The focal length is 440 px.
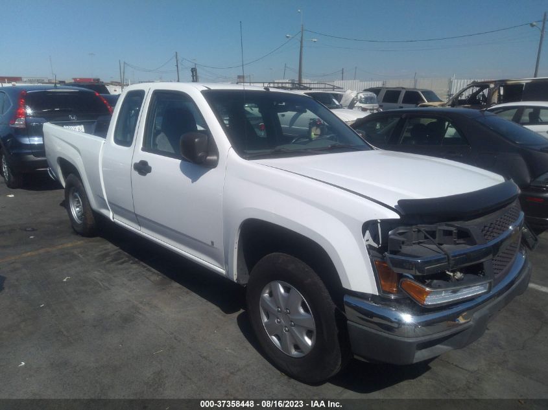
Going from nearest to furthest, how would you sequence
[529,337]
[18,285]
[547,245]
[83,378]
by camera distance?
[83,378]
[529,337]
[18,285]
[547,245]

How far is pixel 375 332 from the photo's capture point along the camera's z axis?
7.69 feet

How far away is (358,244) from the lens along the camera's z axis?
239cm

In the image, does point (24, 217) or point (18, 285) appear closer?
point (18, 285)

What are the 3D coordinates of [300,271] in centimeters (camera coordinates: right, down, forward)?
(16, 40, 269)

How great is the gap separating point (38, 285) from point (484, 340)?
4152 mm

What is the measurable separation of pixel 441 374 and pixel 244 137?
226 cm

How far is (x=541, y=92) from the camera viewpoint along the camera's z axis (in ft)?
40.7

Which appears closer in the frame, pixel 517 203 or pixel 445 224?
pixel 445 224

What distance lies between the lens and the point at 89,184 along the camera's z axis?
16.8 feet

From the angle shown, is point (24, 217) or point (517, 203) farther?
point (24, 217)

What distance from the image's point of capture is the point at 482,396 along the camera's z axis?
9.27 feet

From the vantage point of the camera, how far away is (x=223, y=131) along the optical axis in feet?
11.1

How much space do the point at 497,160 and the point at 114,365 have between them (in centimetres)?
451

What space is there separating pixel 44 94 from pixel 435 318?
816 centimetres

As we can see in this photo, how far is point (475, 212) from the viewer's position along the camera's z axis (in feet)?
8.29

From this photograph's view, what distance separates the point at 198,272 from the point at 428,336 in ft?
9.67

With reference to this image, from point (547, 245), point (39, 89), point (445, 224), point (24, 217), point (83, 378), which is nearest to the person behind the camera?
point (445, 224)

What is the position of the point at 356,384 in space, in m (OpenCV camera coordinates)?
(0.55, 1.20, 2.94)

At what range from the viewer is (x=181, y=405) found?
8.96ft

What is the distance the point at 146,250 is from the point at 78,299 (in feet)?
4.41

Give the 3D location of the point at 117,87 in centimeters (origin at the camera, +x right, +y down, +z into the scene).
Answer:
(-1380, -1042, 3884)

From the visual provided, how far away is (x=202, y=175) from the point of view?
3.41 metres
